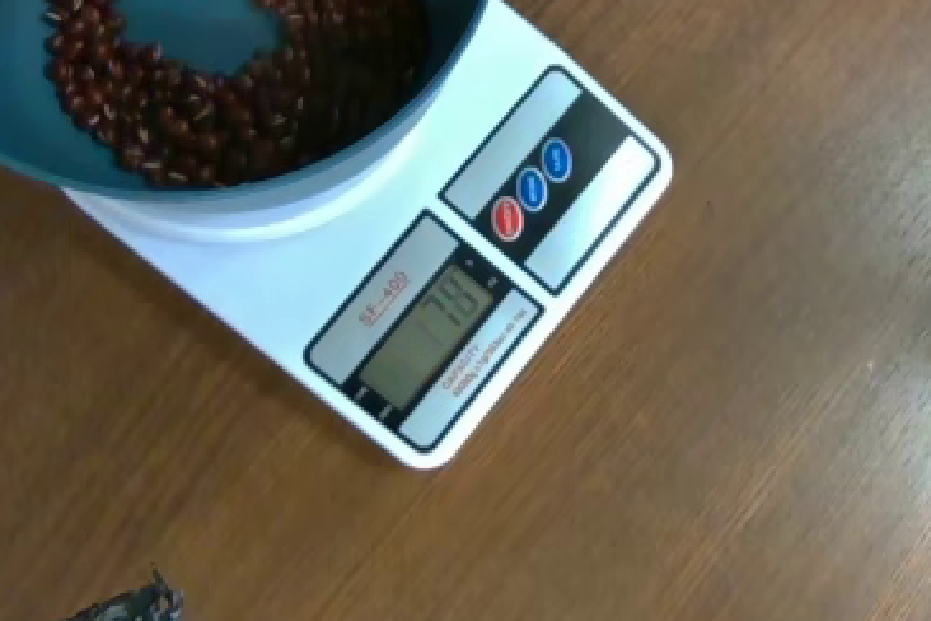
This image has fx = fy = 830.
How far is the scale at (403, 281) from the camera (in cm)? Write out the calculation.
Actual size ≈ 15.2 cm
Edges: (249, 342), (511, 11)
Apparent size = √((511 - 249)² + (342 - 11)²) = 422 px
Depth = focal length × actual size / apparent size = 830 × 15.2 / 422 = 29.9 cm
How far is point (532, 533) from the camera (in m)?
0.306
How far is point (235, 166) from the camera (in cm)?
25.9
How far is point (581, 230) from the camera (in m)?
0.305
